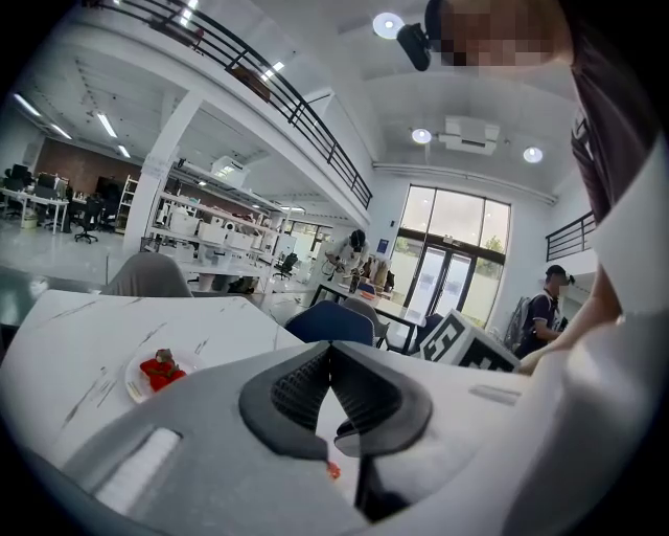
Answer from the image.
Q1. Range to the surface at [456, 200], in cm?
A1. 427.8

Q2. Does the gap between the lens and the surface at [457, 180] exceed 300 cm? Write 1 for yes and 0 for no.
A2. 1

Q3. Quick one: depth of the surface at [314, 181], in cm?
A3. 291.2

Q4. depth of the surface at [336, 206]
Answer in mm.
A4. 3983

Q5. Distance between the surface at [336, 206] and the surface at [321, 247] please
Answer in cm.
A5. 210.5

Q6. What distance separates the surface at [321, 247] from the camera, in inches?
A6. 229.7

